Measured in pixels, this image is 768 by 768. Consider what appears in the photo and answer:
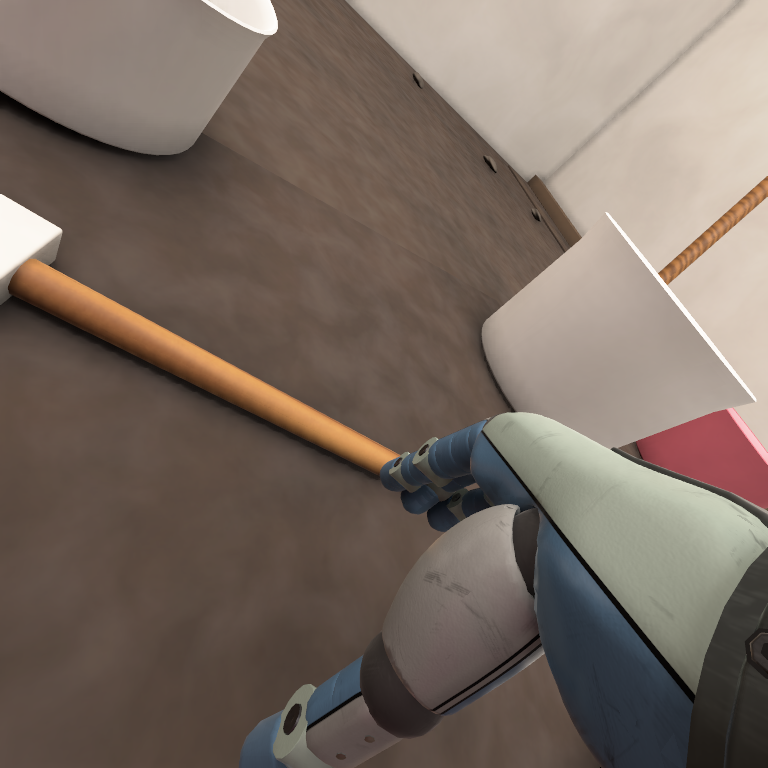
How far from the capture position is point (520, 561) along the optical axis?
0.227 feet

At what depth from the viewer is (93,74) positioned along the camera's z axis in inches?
10.43

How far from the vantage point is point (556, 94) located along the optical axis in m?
1.98

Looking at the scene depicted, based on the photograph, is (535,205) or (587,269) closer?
(587,269)

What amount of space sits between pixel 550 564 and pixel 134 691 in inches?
7.64

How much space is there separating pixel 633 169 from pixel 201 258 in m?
2.40

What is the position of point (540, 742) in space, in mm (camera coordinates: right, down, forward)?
(112, 256, 291)

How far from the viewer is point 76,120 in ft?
0.94

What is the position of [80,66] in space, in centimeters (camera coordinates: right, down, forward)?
(-19.3, -20.2, 25.9)

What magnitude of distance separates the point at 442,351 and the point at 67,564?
41.4 cm

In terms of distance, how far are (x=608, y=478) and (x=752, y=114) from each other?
2502 millimetres

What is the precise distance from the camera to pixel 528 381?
0.53 meters

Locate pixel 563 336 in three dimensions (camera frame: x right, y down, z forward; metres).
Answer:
(0.218, -0.058, 0.495)

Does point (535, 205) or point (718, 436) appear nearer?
point (718, 436)

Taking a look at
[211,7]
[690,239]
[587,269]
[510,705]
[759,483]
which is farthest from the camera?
[690,239]

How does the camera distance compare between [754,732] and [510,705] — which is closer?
[754,732]

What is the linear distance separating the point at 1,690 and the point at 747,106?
263.5 centimetres

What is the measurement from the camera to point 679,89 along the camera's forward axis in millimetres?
1934

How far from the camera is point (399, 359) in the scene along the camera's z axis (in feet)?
1.43

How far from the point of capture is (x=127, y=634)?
17.6 cm

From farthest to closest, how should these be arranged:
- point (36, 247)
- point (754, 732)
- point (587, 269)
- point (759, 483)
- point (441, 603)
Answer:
point (759, 483)
point (587, 269)
point (36, 247)
point (441, 603)
point (754, 732)

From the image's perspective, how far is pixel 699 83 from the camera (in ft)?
6.15

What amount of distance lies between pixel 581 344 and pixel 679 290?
1719mm
